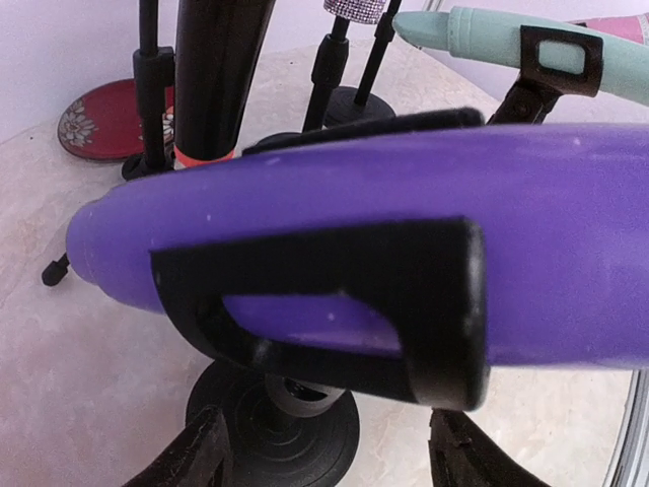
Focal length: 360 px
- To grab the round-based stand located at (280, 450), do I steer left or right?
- Left
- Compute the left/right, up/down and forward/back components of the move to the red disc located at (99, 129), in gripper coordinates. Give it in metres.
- Left 0.245 metres / up 0.057 metres / forward 0.284 metres
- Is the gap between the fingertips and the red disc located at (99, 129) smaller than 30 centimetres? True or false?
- False
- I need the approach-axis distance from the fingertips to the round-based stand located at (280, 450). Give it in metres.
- 0.051 metres
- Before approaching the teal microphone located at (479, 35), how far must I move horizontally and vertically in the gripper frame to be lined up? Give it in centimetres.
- Right 8.0 centimetres / up 11.8 centimetres
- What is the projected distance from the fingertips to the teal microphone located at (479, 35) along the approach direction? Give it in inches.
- 4.9 inches
